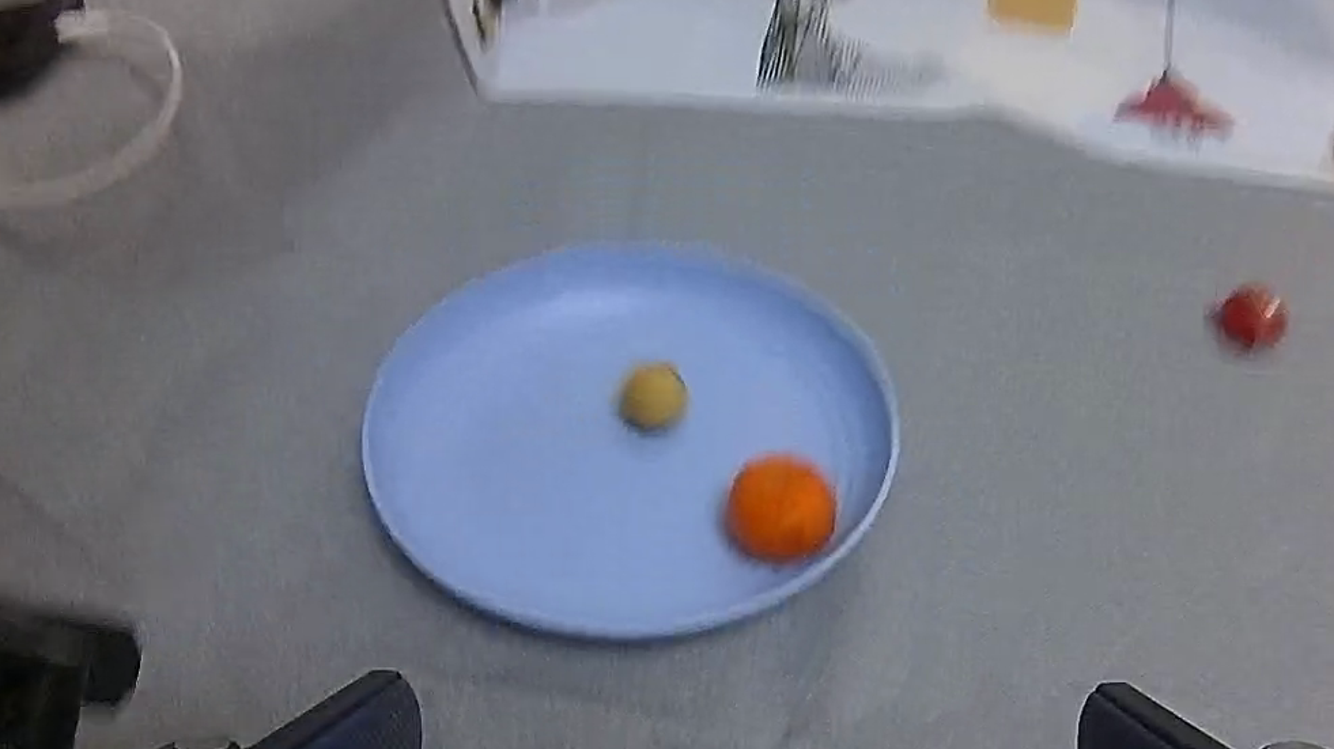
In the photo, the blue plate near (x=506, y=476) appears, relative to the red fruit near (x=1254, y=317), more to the left.
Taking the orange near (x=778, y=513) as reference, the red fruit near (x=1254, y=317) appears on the right side in the photo.
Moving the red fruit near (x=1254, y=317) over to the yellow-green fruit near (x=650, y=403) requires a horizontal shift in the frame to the left.
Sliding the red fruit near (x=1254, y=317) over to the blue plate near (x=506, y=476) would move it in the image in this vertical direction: down.
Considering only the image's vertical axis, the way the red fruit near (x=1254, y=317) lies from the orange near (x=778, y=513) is up.
